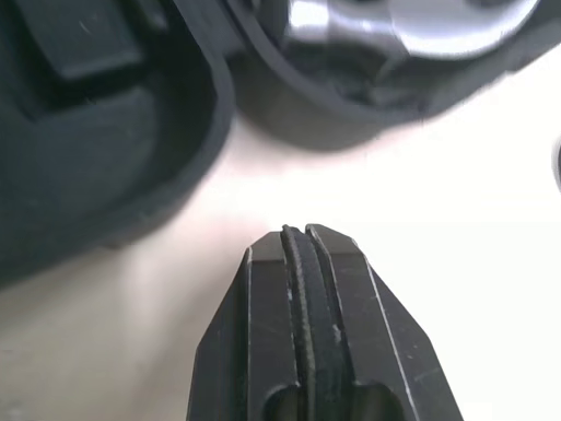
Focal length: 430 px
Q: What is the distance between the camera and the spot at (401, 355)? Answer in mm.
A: 60mm.
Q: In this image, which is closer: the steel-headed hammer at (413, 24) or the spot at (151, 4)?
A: The spot at (151, 4).
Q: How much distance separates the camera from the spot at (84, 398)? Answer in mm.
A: 90mm.
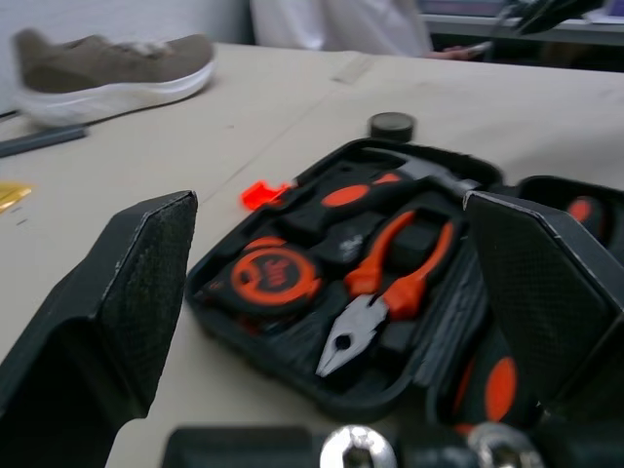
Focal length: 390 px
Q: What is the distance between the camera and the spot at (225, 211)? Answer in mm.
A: 341mm.
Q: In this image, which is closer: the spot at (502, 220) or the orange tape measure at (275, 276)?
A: The spot at (502, 220).
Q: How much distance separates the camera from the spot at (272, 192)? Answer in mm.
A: 340mm.
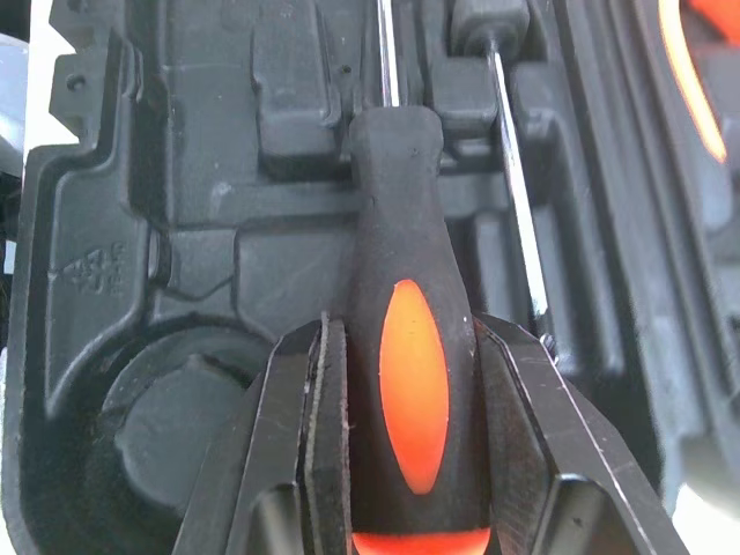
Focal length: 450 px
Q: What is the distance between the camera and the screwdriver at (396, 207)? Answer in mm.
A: 91mm.
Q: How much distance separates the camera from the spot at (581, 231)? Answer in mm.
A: 109mm.
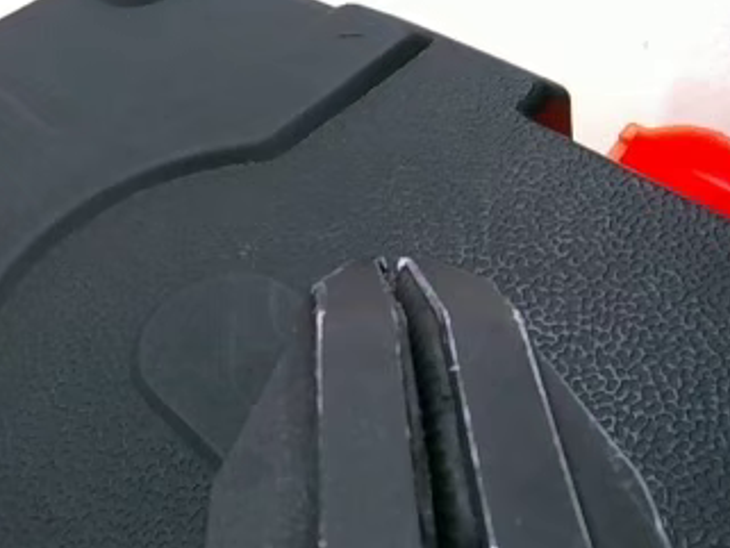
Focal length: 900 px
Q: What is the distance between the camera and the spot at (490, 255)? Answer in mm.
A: 121mm.
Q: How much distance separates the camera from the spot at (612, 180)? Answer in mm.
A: 125mm.
